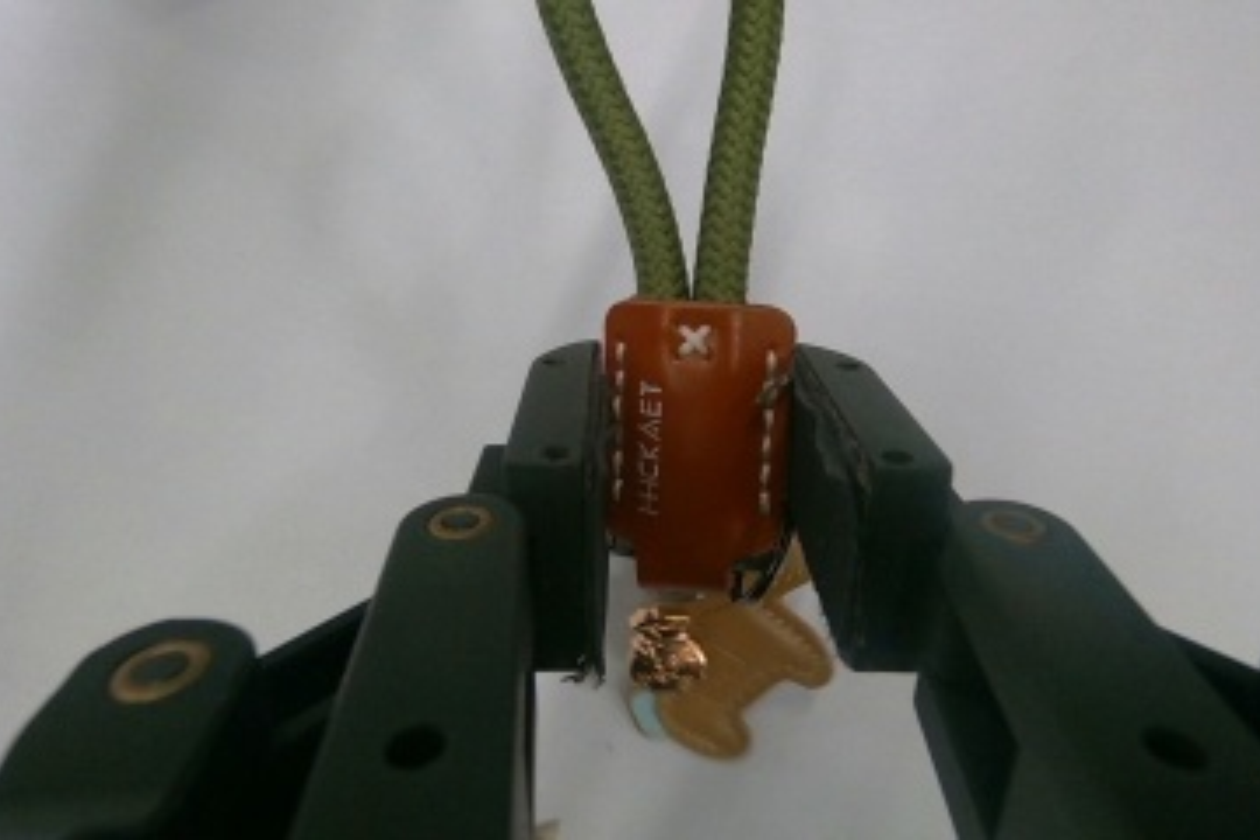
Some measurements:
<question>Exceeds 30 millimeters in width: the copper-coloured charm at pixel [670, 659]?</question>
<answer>No.</answer>
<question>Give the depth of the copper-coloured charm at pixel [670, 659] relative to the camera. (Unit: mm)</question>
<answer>159 millimeters.</answer>
